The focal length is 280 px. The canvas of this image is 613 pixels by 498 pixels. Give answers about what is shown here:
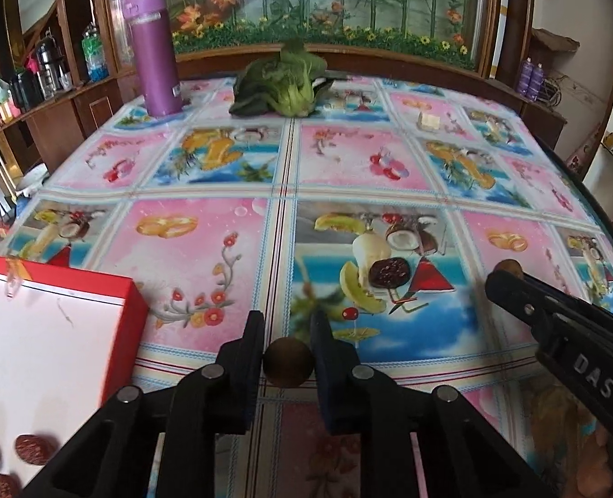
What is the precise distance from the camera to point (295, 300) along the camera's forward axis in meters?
0.16

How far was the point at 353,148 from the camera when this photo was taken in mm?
283

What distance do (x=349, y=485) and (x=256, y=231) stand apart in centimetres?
16.9

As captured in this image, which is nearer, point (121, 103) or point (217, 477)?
point (217, 477)

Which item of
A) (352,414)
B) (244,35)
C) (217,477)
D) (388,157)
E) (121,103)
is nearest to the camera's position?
(352,414)

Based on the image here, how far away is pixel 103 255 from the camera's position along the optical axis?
17.5cm

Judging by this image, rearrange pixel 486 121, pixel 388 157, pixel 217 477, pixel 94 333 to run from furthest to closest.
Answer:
pixel 486 121 → pixel 388 157 → pixel 94 333 → pixel 217 477

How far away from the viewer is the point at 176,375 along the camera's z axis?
0.411 ft

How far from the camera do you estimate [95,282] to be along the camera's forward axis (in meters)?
0.13

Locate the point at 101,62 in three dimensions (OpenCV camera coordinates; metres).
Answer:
(-0.937, -0.887, 0.811)

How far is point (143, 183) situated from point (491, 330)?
31.6cm

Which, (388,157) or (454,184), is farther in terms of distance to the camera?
(388,157)

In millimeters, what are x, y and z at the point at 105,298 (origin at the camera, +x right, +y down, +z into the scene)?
(-127, 32, 142)

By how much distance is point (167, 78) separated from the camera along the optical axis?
0.33 meters

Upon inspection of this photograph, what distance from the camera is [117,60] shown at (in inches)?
33.99

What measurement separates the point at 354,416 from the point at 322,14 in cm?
135.0

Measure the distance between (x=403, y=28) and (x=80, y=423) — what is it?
4.949 ft

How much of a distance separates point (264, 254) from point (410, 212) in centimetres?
12.2

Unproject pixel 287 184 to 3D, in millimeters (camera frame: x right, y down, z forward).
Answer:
(-16, -55, 234)

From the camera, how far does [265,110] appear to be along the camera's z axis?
336mm

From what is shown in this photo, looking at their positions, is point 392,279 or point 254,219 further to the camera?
point 254,219

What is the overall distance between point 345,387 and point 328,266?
109mm

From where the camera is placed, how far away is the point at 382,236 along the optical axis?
0.648ft
